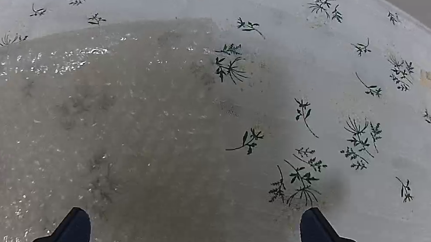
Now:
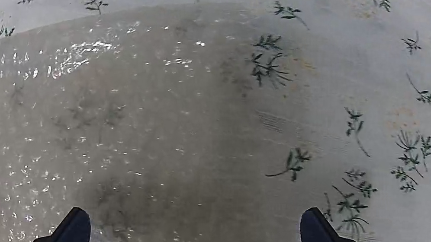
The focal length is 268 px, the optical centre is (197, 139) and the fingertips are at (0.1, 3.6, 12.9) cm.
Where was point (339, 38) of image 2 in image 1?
[291, 45]
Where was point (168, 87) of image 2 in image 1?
[149, 81]
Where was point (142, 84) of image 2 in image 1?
[129, 79]
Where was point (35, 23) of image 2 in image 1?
[45, 32]
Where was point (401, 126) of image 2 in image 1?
[349, 114]
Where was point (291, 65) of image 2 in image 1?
[248, 66]
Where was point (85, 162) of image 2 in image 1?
[81, 138]
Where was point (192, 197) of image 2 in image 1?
[165, 165]
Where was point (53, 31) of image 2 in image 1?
[61, 38]
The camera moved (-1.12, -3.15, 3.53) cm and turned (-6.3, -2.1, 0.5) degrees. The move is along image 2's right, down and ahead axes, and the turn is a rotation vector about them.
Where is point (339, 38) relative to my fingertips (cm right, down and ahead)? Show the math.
Same point in image 1: (291, 45)
Lens distortion: too large to triangulate
Estimated depth ≈ 14.8 cm
Right of the camera ≈ 9.2 cm
Down from the camera ≈ -6.6 cm
From the fingertips = (right, down, depth) − fingertips = (9.2, -6.6, 14.8) − (0.1, 3.6, 12.9) = (9.1, -10.2, 1.9) cm
Between the fingers? no
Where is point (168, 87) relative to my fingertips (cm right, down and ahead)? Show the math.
Same point in image 1: (149, 81)
Lens distortion: small
With the camera's turn undone = (149, 81) rotated by (6.3, 2.1, -0.5) degrees = (157, 50)
Parallax in y = 50 − 87 = -37 px
Pixels from centre = 50 − 139 = -89 px
Depth = (focal length × move down − pixels from centre × move ahead) ÷ parallax = (268 × (-3.15) − (-89) × 3.53) ÷ (-37) = (-844.2 − (-314.17)) ÷ (-37) = -530.03 ÷ (-37) = 14.3 cm
Right of the camera = (x − centre x) × depth ÷ focal length = (168 − 197) × 14.3 ÷ 268 = -1.5 cm
Down from the camera = (y − centre y) × depth ÷ focal length = (87 − 139) × 14.3 ÷ 268 = -2.8 cm
From the fingertips = (right, down, depth) − fingertips = (-1.5, -2.8, 14.3) − (0.1, 3.6, 12.9) = (-1.6, -6.4, 1.4) cm
Between the fingers? no
